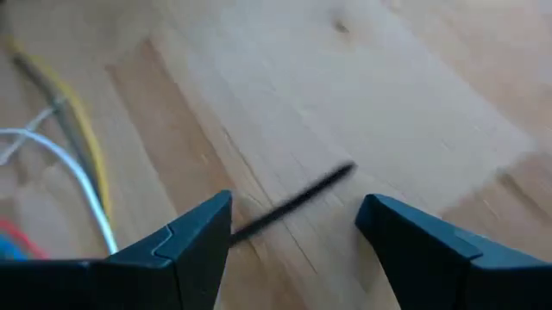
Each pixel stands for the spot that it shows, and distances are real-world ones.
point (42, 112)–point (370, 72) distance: 18.3 centimetres
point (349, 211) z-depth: 10.9 centimetres
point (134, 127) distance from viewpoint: 14.3 centimetres
